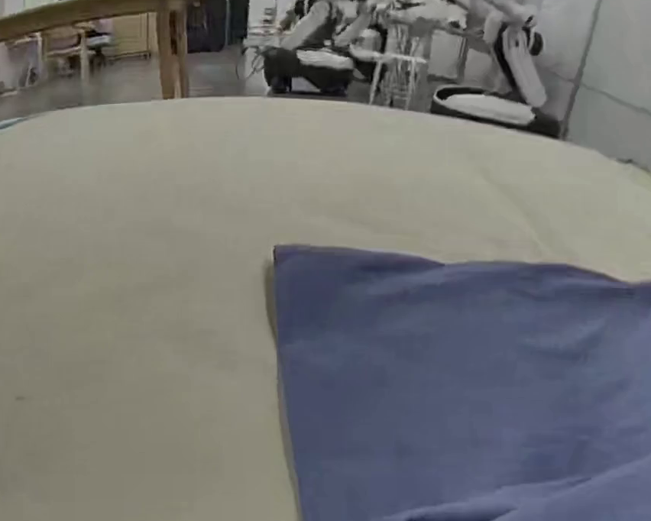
(1) If I drew a straight line from the spot at (358, 360) to the spot at (91, 166), how long would it be?
[A] 8.6 in
[B] 14.8 in
Solution: [B]
(2) The spot at (299, 250) is less than 4.5 in from camera, true?
[A] No
[B] Yes
Solution: [A]
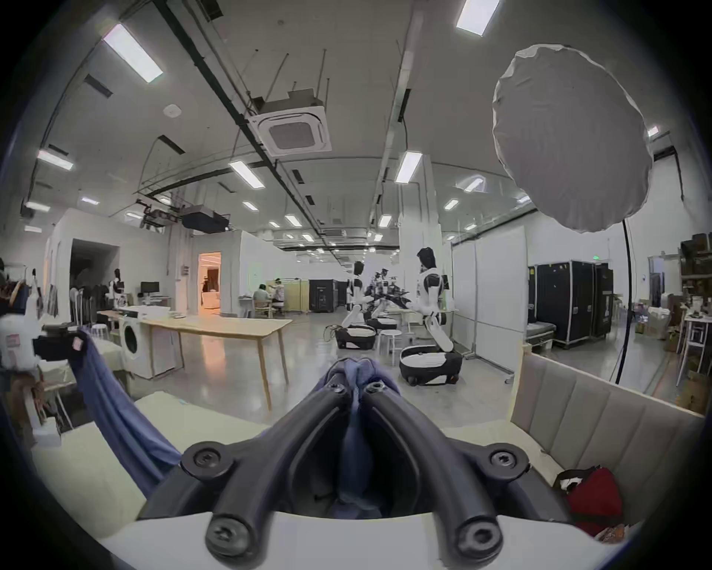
(3) If I drew a straight line from the spot at (426, 399) to the spot at (502, 414), how long would it be?
[A] 21.0 in
[B] 29.9 in
[C] 14.7 in
Solution: [B]
(4) The spot at (230, 194) is less than 180 in from camera, true?
[A] Yes
[B] No
Solution: [B]
